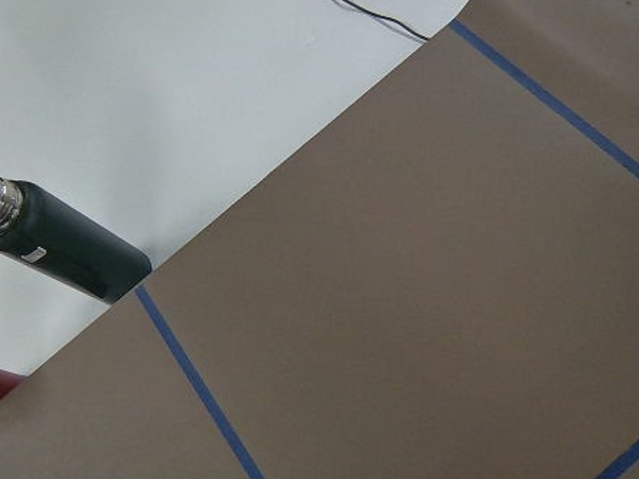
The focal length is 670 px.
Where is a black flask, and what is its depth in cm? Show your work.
Position in the image: (19, 221)
Opposite edges: (30, 265), (62, 202)
Span in the image = √((62 − 30)² + (265 − 202)²) = 71 px
Physical span ≈ 6.7 cm
Depth = focal length × physical span / span in the image = 670 × 6.7 / 71 = 63.2 cm
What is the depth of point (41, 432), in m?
0.61
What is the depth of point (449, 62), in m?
0.65
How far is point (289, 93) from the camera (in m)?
0.82
